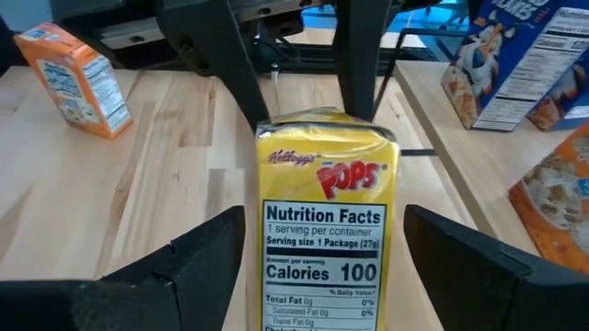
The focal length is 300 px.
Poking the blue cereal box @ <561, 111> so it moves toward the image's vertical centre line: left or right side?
right
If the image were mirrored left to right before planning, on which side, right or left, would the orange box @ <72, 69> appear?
right
